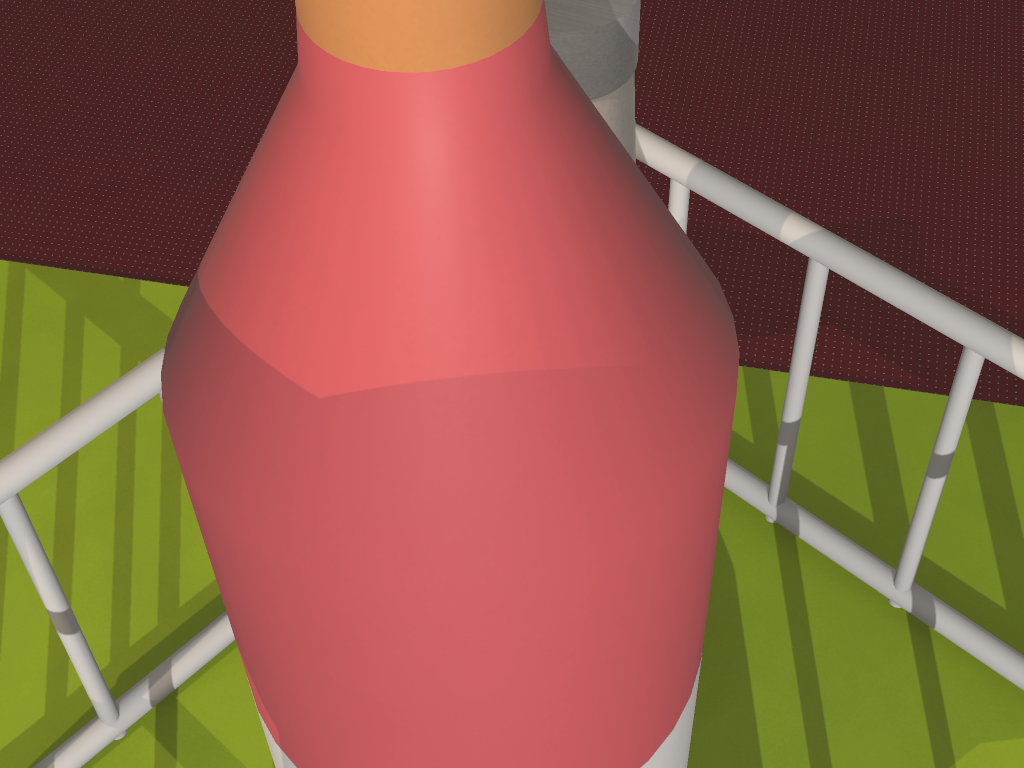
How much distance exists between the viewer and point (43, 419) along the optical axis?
0.525 meters

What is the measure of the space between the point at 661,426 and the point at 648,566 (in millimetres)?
23

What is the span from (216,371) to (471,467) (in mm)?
39

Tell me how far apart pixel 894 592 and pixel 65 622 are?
245 millimetres

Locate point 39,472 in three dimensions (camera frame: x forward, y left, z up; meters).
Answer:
(0.353, 0.112, -0.021)

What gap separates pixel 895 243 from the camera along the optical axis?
154.4 cm

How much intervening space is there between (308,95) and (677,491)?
7.4 centimetres

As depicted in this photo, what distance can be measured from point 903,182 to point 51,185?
93.2 cm

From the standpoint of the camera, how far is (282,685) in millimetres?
240

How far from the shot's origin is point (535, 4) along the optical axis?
17.5cm

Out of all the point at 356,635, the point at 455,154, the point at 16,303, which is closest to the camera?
the point at 455,154

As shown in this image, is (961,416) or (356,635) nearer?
(356,635)

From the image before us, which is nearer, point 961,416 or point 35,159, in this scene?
point 961,416

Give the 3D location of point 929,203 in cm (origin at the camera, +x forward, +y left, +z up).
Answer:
(158.2, -44.5, 19.2)

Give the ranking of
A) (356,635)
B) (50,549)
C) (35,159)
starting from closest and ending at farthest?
(356,635)
(50,549)
(35,159)

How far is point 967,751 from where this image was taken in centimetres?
43.2

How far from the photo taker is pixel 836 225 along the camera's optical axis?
1564 mm

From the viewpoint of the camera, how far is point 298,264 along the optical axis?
0.188 m

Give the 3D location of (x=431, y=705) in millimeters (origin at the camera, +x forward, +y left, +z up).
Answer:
(223, 12, -48)

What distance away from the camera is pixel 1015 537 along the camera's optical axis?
48.1 centimetres

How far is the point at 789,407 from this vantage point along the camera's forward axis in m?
0.443

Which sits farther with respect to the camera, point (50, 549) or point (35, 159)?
point (35, 159)

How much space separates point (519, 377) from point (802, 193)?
1.457 metres
